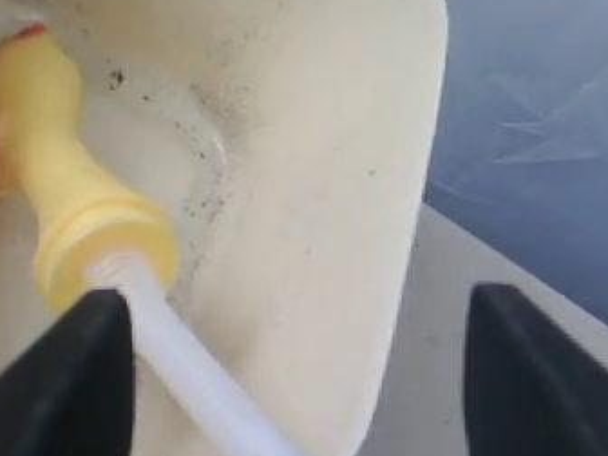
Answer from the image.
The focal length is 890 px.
<question>Let me know whether the point at <456, 408> is farther from the camera than 710 mm. Return JSON.</question>
<answer>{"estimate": false}</answer>
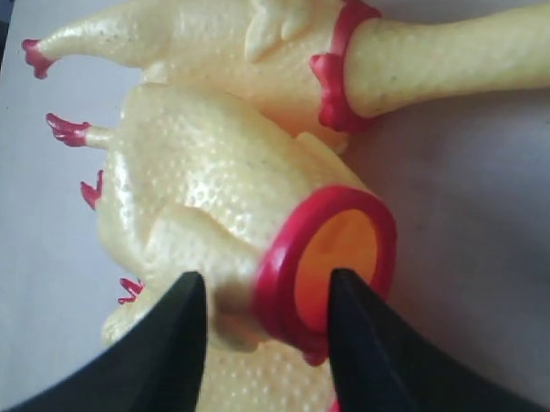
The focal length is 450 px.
<question>Let me know whether the point at <206, 375> is farther from the camera than 300 mm. Return JSON.</question>
<answer>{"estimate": false}</answer>
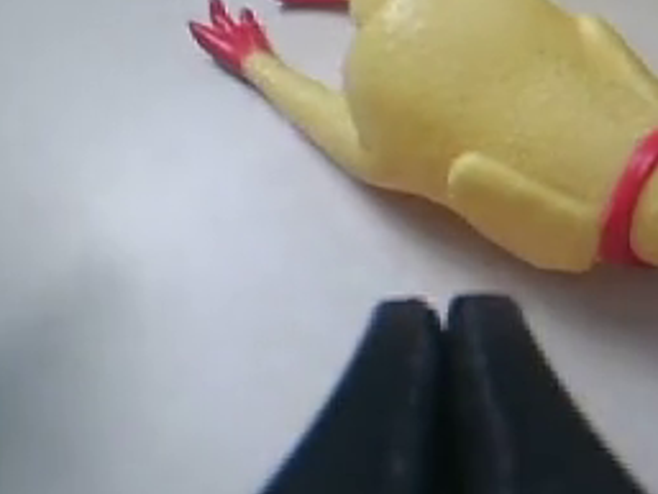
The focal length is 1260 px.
<question>Let me know whether the point at <628, 72> is farther from the camera than 180 mm. Return JSON.</question>
<answer>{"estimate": true}</answer>
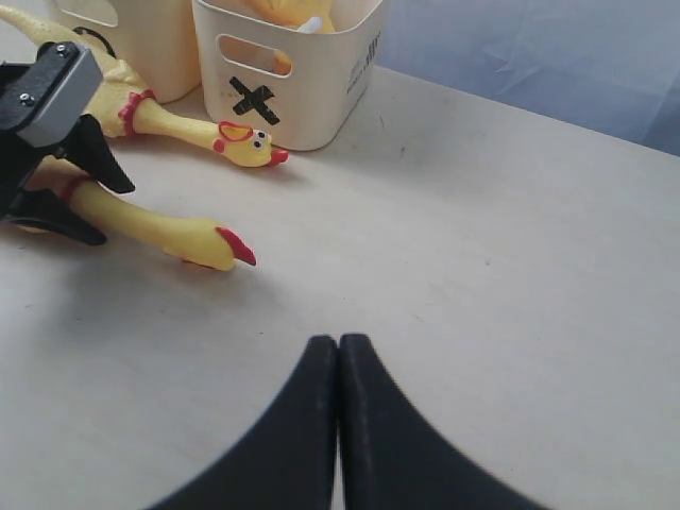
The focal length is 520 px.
<question>Let me know whether the point at <651, 244> is farther from the camera than 400 mm. Return JSON.</question>
<answer>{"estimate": true}</answer>
